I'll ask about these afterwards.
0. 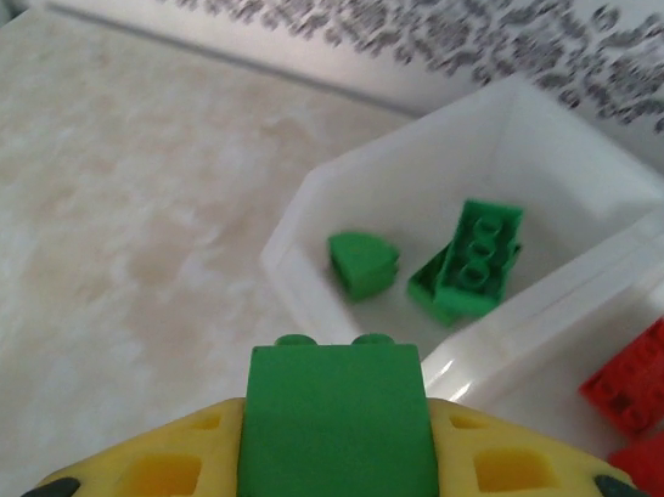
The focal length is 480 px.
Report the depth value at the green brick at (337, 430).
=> 7.7 centimeters
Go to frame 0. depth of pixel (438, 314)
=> 26.2 centimeters
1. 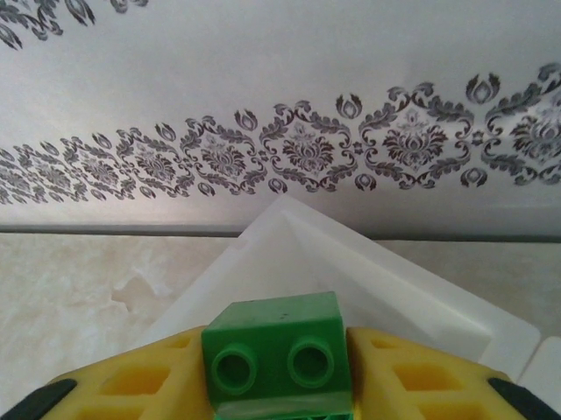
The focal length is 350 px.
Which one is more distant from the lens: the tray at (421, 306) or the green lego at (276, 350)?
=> The tray
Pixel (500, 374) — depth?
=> 6.5 centimeters
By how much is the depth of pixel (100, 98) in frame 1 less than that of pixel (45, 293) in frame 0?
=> 9.8 centimeters
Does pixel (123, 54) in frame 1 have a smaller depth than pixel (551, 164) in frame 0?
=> Yes
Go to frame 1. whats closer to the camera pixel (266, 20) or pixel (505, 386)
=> Pixel (505, 386)
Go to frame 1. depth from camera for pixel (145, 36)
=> 17.0 centimeters
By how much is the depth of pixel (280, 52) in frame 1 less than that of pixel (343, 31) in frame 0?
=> 20.6 centimeters
